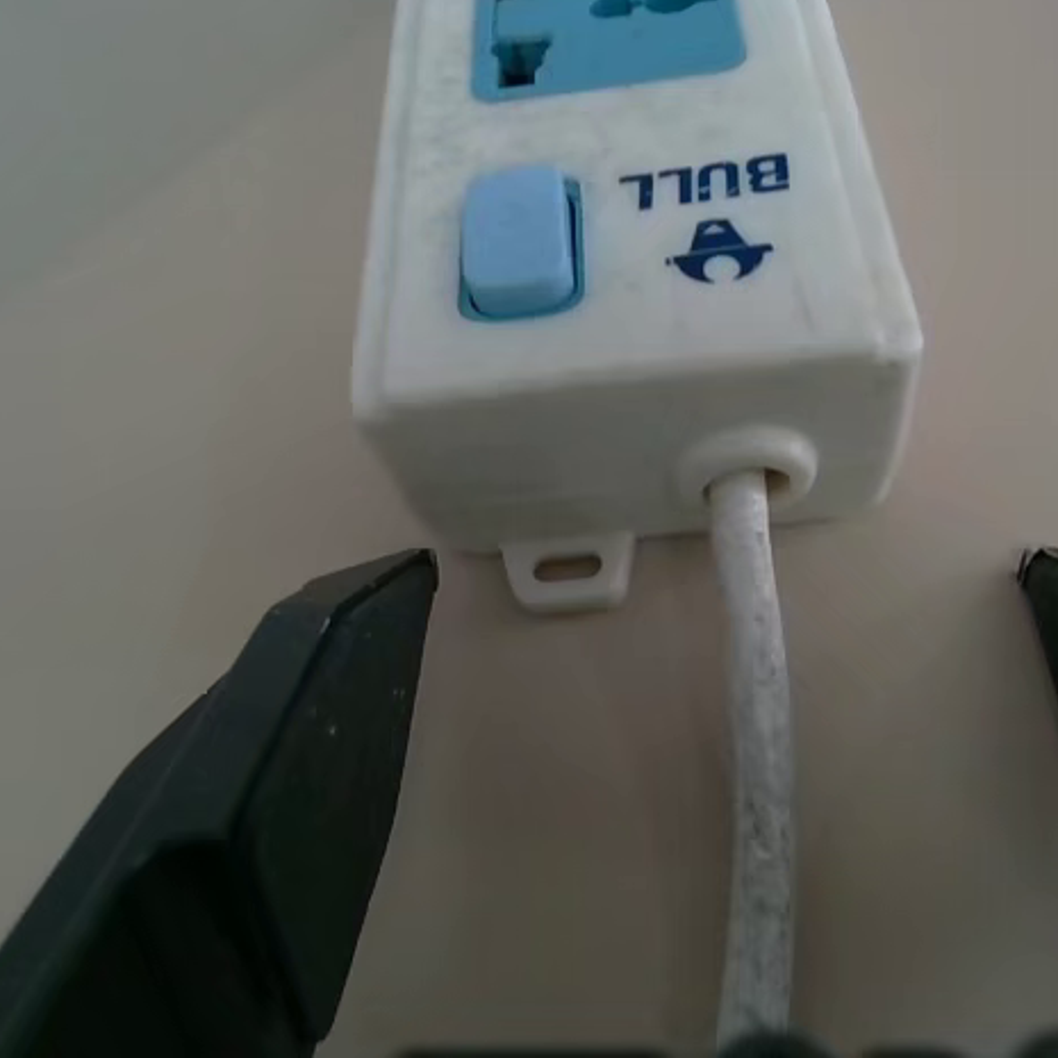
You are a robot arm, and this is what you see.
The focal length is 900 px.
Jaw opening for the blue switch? 11 millimeters
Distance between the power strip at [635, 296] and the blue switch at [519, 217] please 14 millimeters
